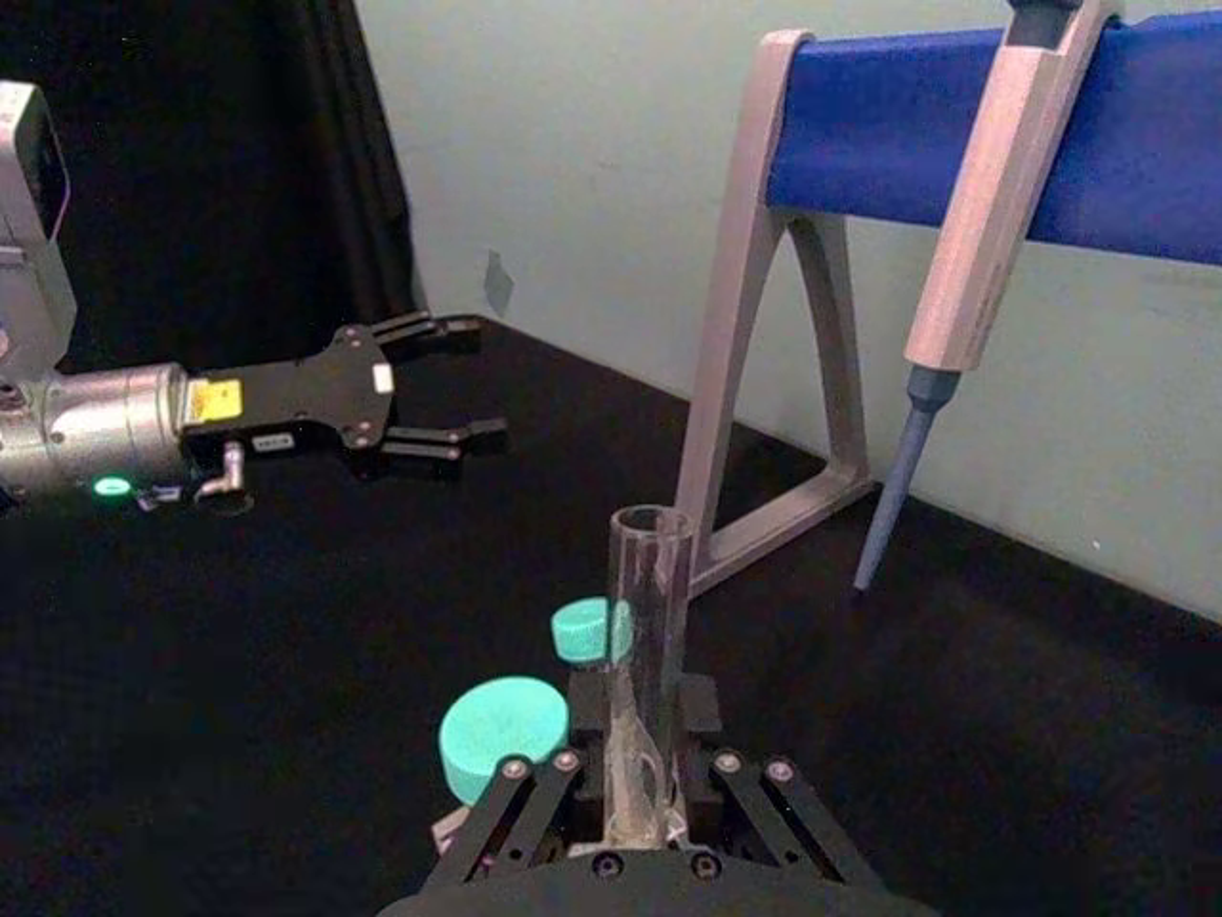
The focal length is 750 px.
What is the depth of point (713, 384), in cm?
37.4
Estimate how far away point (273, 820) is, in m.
0.310
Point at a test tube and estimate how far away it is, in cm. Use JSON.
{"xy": [655, 621], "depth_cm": 14.0}
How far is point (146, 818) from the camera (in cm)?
31.5
